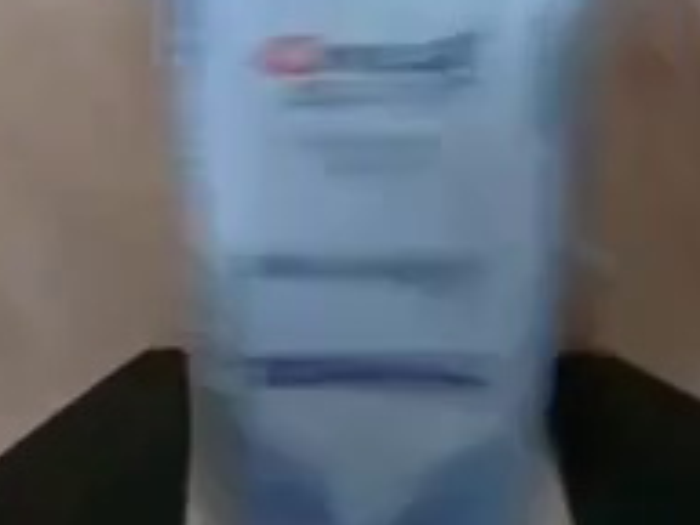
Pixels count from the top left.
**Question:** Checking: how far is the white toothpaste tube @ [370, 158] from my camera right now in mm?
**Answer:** Approximately 92 millimeters.

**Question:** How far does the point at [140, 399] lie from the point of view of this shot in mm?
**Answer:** Approximately 95 millimeters.

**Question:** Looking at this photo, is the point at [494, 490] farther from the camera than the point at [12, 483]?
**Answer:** Yep.

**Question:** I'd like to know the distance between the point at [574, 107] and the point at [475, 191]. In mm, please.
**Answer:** Approximately 14 millimeters.

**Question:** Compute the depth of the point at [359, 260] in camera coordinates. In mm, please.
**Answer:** Approximately 95 millimeters.

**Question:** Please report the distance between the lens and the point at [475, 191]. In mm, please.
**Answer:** Approximately 93 millimeters.

